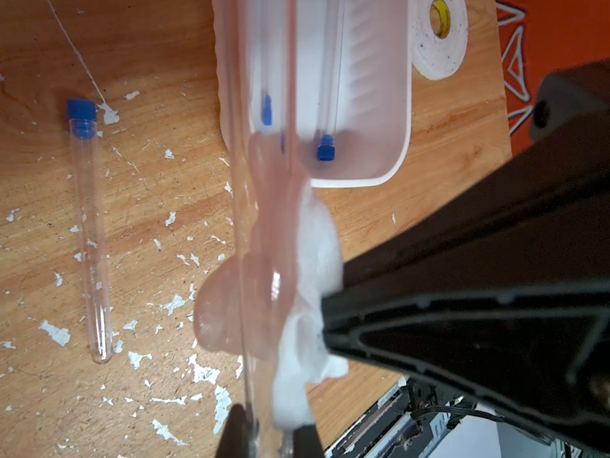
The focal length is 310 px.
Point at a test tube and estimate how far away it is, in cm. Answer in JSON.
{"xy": [82, 109], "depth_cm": 19.3}
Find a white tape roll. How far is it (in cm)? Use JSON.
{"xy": [436, 52], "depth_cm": 37.3}
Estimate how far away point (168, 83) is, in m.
0.23
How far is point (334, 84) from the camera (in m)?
0.30
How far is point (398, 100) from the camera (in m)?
0.28
